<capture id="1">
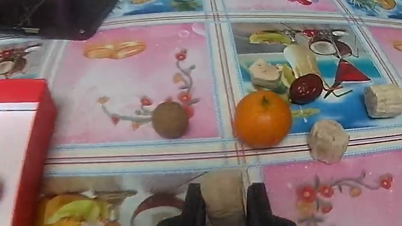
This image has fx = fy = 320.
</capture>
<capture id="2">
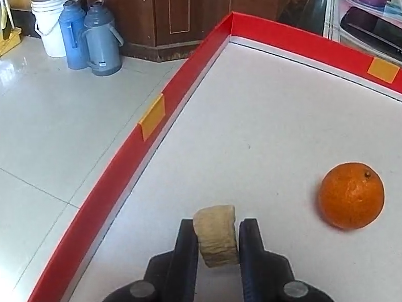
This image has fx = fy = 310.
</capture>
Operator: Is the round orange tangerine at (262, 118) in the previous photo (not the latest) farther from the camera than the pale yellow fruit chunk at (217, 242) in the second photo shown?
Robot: yes
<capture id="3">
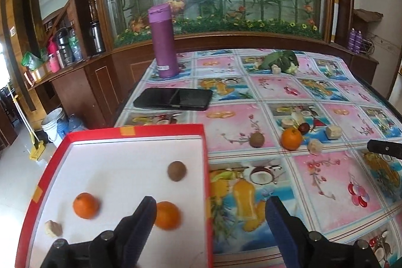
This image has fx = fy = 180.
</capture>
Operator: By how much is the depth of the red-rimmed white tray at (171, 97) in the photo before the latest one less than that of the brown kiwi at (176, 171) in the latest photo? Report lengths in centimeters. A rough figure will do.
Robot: 5 cm
